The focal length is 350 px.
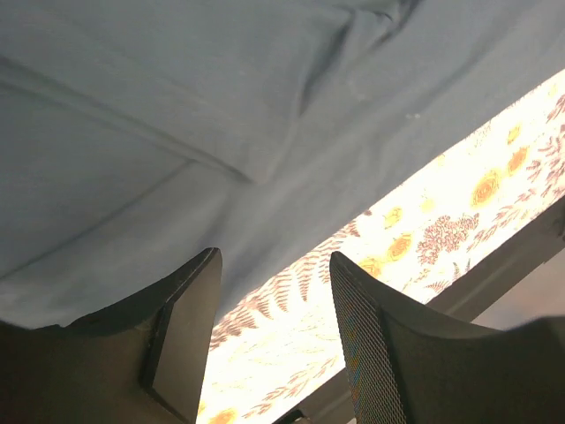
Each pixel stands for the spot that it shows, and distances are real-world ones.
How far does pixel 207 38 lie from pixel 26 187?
100 mm

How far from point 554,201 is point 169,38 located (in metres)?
0.47

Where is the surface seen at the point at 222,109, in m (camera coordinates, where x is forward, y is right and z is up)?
(0.169, -0.026, 0.051)

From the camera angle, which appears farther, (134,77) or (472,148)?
(472,148)

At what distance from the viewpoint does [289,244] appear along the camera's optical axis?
0.767 feet

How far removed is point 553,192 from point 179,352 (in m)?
0.47

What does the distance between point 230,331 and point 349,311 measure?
0.16 meters

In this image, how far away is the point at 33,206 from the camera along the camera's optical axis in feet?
0.49

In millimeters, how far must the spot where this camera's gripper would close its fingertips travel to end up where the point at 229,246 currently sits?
67

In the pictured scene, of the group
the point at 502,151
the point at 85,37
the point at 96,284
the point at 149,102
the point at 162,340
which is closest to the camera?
the point at 162,340

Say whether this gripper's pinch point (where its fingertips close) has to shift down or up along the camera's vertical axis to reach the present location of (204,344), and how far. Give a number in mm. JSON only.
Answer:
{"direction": "down", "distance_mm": 27}

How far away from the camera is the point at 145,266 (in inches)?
7.46

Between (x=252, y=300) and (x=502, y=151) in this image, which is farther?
(x=502, y=151)

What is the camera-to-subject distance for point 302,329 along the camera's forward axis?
0.29m

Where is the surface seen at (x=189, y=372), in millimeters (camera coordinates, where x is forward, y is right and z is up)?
(101, -25, -46)

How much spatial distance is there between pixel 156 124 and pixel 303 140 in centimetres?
8.2

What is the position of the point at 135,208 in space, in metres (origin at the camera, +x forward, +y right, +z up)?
(0.171, -0.070, 0.004)

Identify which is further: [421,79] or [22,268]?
[421,79]

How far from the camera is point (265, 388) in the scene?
1.008ft

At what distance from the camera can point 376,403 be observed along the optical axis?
0.255ft

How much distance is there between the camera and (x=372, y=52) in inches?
7.59

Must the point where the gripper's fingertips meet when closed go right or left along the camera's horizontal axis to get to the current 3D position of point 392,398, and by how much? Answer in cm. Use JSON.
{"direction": "right", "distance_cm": 2.4}

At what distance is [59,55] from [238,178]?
9.6 centimetres

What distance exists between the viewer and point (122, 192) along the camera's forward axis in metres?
0.17

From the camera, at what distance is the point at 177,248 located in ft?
0.64

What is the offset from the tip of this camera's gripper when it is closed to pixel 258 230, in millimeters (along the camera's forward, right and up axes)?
(66, -9, 8)

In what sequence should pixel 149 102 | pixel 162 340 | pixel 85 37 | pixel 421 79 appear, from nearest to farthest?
pixel 162 340
pixel 85 37
pixel 149 102
pixel 421 79
